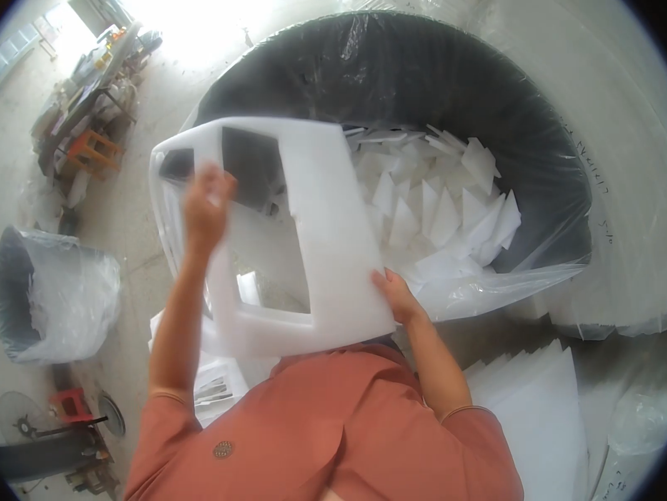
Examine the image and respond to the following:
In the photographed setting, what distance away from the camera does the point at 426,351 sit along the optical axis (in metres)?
0.43

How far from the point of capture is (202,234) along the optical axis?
0.31m

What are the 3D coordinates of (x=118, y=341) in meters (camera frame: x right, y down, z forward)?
(-1.635, 0.699, 1.349)

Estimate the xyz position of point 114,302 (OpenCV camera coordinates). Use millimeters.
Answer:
(-1636, 389, 1372)

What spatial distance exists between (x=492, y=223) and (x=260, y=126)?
80.6cm

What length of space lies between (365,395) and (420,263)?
62.8cm

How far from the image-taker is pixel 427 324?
0.45m

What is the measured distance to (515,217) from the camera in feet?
2.37

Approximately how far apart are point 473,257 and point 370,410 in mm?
789

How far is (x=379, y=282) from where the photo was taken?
0.47 meters

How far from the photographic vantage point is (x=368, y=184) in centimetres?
91.4

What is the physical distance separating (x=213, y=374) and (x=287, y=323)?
0.75 m

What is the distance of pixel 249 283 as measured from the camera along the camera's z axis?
128.3cm

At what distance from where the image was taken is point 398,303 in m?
0.46

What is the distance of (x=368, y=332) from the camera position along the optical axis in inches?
17.73

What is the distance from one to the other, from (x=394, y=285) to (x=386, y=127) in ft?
2.76

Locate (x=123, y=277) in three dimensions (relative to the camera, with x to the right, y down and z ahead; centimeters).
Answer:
(-160.2, 20.3, 146.4)
